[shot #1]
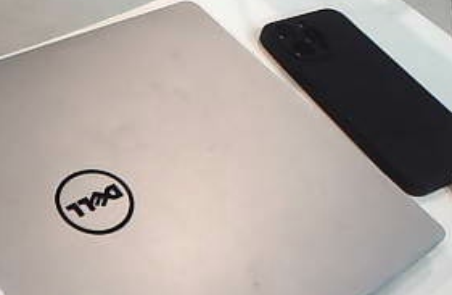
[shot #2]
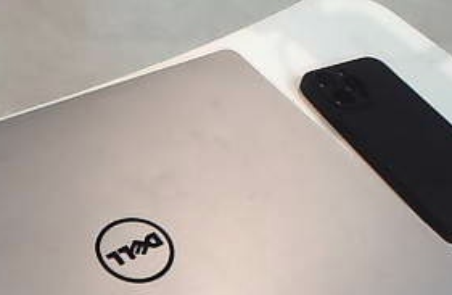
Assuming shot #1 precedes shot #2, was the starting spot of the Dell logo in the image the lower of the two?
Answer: No
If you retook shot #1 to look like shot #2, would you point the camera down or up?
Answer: Up
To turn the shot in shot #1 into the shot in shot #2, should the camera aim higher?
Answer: Yes
